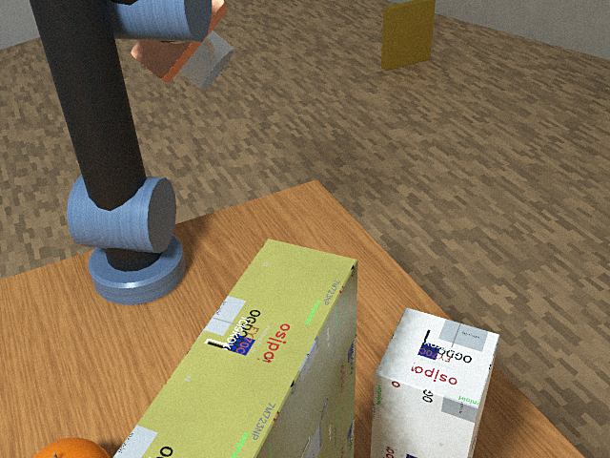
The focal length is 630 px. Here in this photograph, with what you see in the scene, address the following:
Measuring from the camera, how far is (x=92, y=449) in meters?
0.531

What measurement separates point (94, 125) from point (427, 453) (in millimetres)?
432

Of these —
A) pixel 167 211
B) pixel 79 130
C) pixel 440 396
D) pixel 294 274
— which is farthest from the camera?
pixel 167 211

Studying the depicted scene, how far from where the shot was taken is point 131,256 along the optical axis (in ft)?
2.394

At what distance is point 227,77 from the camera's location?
283.6 cm

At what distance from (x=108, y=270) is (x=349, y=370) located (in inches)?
17.42

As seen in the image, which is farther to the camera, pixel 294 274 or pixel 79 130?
pixel 79 130

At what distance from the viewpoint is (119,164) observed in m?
0.659

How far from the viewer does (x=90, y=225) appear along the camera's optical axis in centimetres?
69.6

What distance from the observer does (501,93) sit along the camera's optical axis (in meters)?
2.623

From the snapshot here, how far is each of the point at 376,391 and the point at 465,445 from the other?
0.224 ft

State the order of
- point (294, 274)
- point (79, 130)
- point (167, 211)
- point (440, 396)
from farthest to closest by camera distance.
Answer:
point (167, 211)
point (79, 130)
point (440, 396)
point (294, 274)

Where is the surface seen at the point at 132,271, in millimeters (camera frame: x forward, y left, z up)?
(744, 204, -50)

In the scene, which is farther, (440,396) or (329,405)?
(440,396)

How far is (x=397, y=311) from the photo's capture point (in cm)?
72.5

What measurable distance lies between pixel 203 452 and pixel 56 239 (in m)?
1.852

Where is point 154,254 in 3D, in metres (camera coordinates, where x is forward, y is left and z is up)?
(0.750, 0.178, -0.030)

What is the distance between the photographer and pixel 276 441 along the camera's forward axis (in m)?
0.279

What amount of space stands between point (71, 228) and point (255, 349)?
1.539 feet

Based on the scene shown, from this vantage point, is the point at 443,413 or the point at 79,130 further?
the point at 79,130

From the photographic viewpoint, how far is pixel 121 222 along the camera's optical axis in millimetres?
687

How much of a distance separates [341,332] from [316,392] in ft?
0.127

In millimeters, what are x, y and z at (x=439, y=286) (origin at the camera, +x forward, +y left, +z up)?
(1732, -370, -158)
